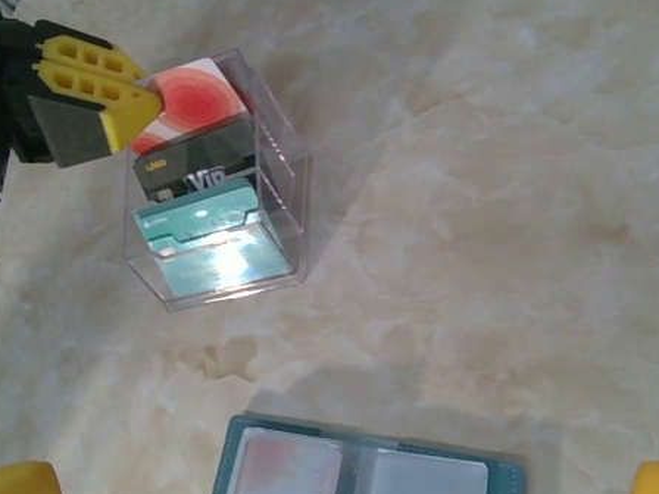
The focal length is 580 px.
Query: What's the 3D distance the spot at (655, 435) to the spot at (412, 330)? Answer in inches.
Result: roughly 4.6 in
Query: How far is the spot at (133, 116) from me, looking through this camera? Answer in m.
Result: 0.324 m from the camera.
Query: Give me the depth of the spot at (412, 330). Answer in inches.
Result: Approximately 11.6 in.
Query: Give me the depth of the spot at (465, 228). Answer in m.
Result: Looks like 0.306 m.
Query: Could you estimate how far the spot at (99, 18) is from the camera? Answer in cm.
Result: Somewhere near 63.1 cm.
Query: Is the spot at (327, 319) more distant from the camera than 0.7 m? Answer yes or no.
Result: No.
